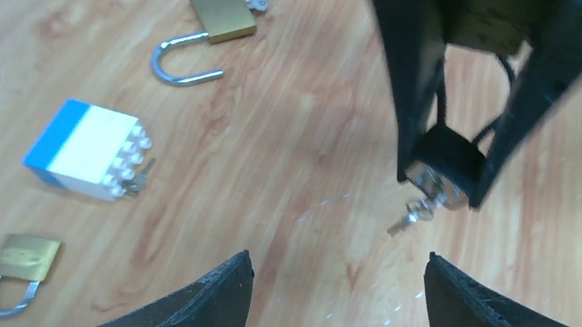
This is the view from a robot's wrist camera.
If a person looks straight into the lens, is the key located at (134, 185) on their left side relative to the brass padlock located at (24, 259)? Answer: yes
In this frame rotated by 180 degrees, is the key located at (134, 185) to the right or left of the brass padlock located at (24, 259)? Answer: left
